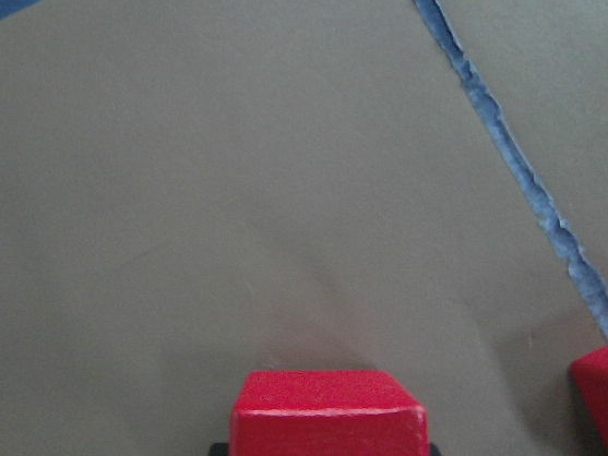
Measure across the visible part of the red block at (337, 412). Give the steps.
Real size ~ 4.9 cm
Edges: (233, 412), (425, 412)
Size in pixels = 425 - 233 = 192 px
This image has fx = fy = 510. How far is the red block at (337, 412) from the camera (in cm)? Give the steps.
Distance = focal length * real size / size in pixels = 510 * 4.9 / 192 = 13.0 cm
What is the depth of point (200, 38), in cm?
20.1
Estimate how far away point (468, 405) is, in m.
0.179
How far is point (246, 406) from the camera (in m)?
0.130
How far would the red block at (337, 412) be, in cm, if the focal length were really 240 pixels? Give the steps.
Distance = focal length * real size / size in pixels = 240 * 4.9 / 192 = 6.1 cm
